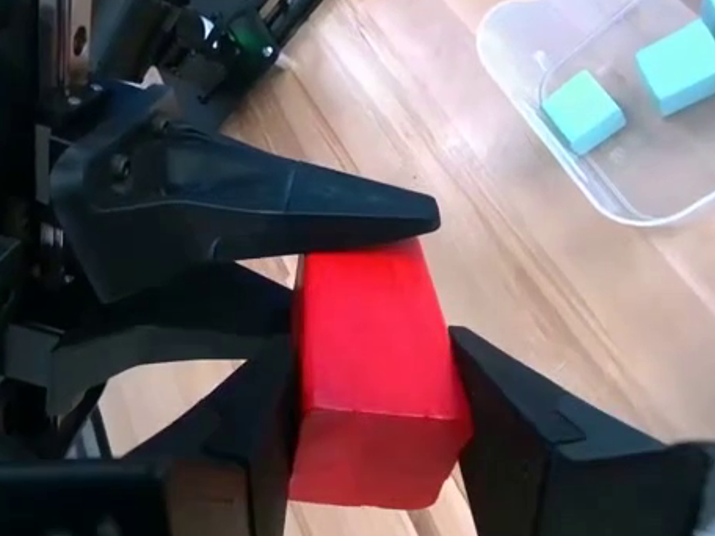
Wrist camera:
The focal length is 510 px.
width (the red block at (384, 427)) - 0.027m
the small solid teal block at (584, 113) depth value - 0.264m
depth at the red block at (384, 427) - 0.082m
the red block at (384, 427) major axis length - 0.054m
